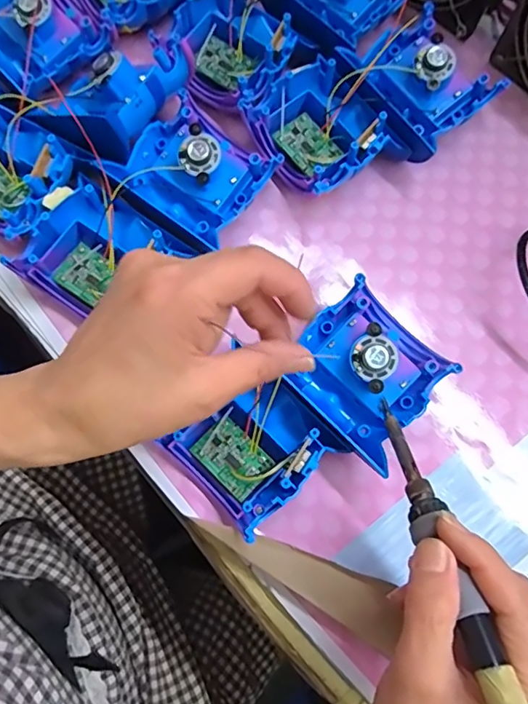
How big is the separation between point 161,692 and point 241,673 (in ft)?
0.27

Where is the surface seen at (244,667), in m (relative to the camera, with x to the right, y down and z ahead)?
(-0.019, 0.293, 0.471)

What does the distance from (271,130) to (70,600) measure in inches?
14.65

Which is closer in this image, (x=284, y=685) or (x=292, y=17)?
(x=292, y=17)

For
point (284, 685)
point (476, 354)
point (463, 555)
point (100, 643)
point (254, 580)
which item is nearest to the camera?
point (463, 555)

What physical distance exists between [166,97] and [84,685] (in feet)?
1.34

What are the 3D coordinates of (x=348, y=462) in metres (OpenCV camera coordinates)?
(0.052, 0.068, 0.316)

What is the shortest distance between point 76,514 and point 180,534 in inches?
5.29

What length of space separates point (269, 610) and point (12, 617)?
0.587 ft

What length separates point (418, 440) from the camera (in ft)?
1.06

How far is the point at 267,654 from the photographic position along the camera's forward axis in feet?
1.63

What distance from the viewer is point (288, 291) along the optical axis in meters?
0.22

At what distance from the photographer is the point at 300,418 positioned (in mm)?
307

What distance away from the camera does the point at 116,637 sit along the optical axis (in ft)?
1.34

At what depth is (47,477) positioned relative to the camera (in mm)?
470

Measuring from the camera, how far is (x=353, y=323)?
0.31 meters

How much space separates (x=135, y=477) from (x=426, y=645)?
0.35 metres

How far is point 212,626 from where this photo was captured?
0.47 metres

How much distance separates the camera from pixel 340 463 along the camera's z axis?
0.32 m

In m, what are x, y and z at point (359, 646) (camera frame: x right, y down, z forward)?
(0.053, 0.164, 0.284)

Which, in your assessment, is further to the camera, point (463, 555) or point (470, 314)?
point (470, 314)

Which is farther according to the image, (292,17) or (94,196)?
(292,17)

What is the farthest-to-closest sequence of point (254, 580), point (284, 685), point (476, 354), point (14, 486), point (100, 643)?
point (284, 685)
point (14, 486)
point (100, 643)
point (476, 354)
point (254, 580)
